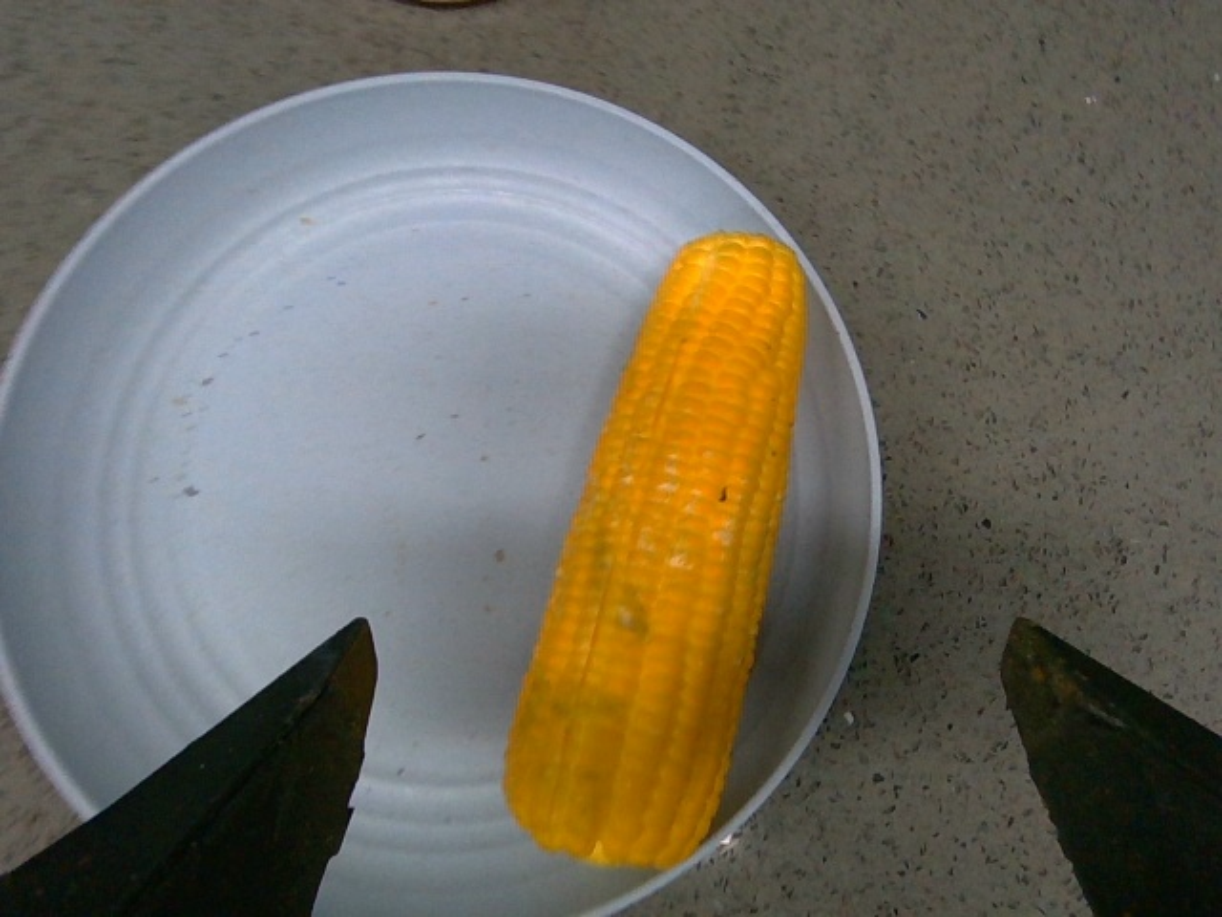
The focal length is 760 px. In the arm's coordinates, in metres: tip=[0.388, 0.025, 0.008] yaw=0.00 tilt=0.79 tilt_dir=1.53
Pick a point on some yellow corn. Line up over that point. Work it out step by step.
Yellow corn: at (669, 545)
Where the gripper would land: (635, 650)
Offset right in the picture ≈ 0.007 m
Offset up in the picture ≈ 0.023 m
Picture right, in the arm's axes = (cos(yaw), sin(yaw)) = (cos(0.00), sin(0.00)) = (1.000, 0.000)
Picture up, in the arm's axes = (-sin(yaw), cos(yaw)) = (0.000, 1.000)
Move = offset right × picture right + offset up × picture up = 0.007 × (1.000, 0.000) + 0.023 × (0.000, 1.000) = (0.007, 0.023) m
Goal = tip + move = (0.388, 0.025) + (0.007, 0.023) = (0.395, 0.048) m
Distance to move = √(0.007² + 0.023²) = 0.024 m
Already lined up (within 0.02 m)? 0.024 ≥ 0.02, so no
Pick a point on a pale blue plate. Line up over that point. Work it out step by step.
Pale blue plate: at (289, 440)
Where the gripper would land: (635, 650)
Offset right in the picture ≈ -0.094 m
Offset up in the picture ≈ 0.057 m
Picture right, in the arm's axes = (cos(yaw), sin(yaw)) = (cos(0.00), sin(0.00)) = (1.000, 0.000)
Picture up, in the arm's axes = (-sin(yaw), cos(yaw)) = (0.000, 1.000)
Move = offset right × picture right + offset up × picture up = -0.094 × (1.000, 0.000) + 0.057 × (0.000, 1.000) = (-0.094, 0.057) m
Goal = tip + move = (0.388, 0.025) + (-0.094, 0.057) = (0.294, 0.082) m
Distance to move = √((-0.094)² + 0.057²) = 0.110 m
Already lined up (within 0.02 m)? 0.110 ≥ 0.02, so no
